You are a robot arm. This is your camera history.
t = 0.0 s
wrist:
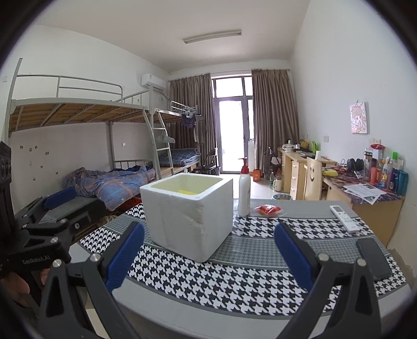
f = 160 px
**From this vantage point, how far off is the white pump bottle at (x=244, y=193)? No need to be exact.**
around 20 inches

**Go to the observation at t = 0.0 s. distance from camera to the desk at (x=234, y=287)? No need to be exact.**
around 10 inches

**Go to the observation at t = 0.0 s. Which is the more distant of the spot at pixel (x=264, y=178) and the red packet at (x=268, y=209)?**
the spot at pixel (x=264, y=178)

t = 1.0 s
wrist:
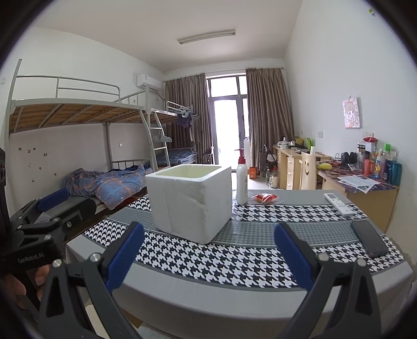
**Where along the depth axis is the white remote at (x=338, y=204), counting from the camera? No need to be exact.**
around 16 inches

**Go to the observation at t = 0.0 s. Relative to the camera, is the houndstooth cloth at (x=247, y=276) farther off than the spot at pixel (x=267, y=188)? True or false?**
false

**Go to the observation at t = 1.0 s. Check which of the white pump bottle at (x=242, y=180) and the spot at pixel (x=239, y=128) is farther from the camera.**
the spot at pixel (x=239, y=128)

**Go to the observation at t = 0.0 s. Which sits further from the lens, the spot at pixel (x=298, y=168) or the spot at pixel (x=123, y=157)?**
the spot at pixel (x=123, y=157)

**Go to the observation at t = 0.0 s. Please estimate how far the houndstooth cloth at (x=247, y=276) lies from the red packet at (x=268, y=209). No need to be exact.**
around 11 inches

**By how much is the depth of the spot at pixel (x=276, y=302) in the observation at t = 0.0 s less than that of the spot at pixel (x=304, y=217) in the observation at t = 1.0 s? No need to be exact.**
9 inches

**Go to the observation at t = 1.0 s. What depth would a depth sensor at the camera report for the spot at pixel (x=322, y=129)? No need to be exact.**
around 71 inches

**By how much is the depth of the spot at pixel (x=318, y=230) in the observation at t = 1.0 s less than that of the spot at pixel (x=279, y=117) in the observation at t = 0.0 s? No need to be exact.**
122 inches

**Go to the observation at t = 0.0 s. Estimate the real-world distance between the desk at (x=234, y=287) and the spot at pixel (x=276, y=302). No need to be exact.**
around 3 inches

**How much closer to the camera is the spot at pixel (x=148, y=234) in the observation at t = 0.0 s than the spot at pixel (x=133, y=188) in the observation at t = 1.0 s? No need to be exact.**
45 inches

